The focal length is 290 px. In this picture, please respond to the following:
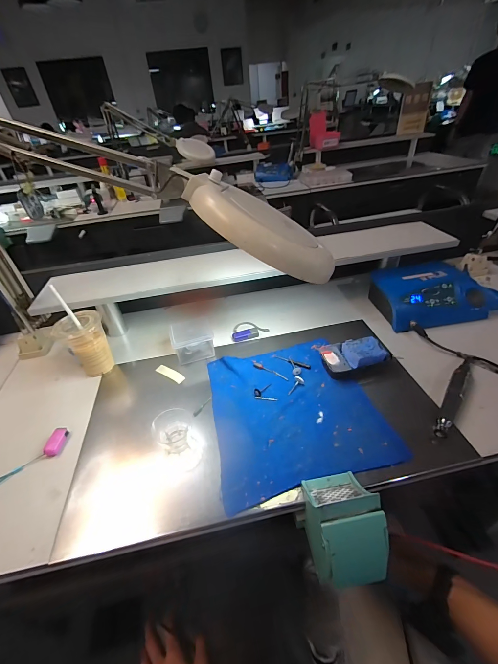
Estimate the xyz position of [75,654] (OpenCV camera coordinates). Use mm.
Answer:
(-475, 884, 807)

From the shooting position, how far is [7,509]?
1.412ft

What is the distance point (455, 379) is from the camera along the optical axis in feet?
1.73

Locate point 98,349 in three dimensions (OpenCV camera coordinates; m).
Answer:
(-0.308, 0.035, 0.601)

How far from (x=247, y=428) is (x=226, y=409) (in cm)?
5.4

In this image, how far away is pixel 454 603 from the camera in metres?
0.42

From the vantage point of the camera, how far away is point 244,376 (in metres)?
0.58

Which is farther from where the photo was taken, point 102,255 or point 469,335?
point 102,255

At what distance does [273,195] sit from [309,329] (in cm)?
138.7

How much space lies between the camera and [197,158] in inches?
67.54

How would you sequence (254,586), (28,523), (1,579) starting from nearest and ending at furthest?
(1,579)
(28,523)
(254,586)

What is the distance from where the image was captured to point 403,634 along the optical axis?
453 mm

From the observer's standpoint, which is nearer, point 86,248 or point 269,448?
point 269,448

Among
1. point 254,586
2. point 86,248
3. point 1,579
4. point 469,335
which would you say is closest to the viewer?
point 1,579

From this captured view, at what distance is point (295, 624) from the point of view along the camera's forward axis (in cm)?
81.1

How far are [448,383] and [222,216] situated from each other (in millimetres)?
486

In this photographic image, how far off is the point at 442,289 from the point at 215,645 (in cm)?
101.8

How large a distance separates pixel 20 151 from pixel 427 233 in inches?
35.00

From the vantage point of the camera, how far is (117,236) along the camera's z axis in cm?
166.5

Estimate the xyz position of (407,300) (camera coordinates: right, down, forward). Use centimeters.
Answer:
(35.4, -7.0, 65.7)

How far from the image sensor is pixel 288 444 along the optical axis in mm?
471

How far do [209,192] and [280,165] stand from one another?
198.5 centimetres

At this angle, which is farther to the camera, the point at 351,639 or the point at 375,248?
the point at 375,248
